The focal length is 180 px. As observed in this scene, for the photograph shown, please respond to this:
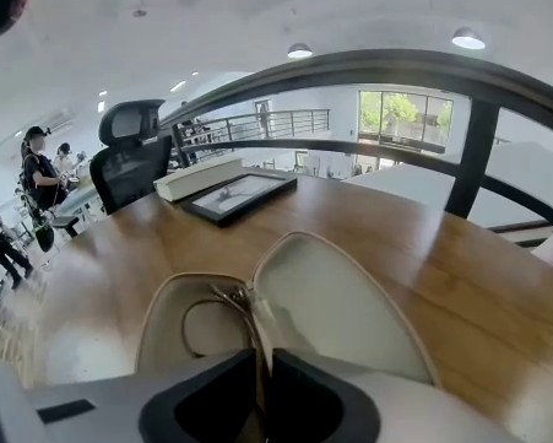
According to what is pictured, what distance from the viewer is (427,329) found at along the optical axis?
0.337 feet

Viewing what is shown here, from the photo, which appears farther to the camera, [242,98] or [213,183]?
[242,98]

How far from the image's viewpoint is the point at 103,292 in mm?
172

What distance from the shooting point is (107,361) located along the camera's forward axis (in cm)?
9.5

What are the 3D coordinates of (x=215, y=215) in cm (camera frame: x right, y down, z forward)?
(-9.6, -1.1, 28.5)

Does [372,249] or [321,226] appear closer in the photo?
[372,249]

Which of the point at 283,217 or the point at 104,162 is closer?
the point at 283,217

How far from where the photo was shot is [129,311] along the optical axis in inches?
5.75

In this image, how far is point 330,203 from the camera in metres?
0.298

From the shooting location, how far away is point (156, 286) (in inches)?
6.93

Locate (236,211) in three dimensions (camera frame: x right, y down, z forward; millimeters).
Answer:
(-63, -16, 288)

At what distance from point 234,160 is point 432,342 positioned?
50.4 centimetres

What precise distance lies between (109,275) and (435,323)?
37.7cm

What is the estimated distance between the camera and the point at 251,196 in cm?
33.5

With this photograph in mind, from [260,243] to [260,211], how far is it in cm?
8.8

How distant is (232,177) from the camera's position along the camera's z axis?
0.480 meters

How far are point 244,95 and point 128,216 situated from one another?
1.699 feet

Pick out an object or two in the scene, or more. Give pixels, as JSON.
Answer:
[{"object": "glasses", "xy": [240, 309]}]
